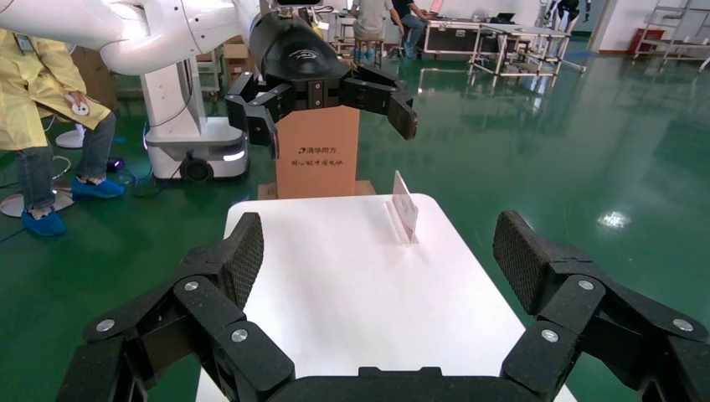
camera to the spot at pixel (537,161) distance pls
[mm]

It's about 2883 millimetres away.

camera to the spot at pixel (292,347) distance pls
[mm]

It's about 614 millimetres away.

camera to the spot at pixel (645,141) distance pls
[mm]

It's about 3177 millimetres away.

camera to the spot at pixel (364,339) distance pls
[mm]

It's about 629 millimetres away.

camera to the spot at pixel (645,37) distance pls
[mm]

It's about 5402 millimetres away.

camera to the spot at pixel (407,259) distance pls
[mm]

It's about 787 millimetres away.

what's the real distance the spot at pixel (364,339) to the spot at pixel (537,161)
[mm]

Close to 2722 millimetres.

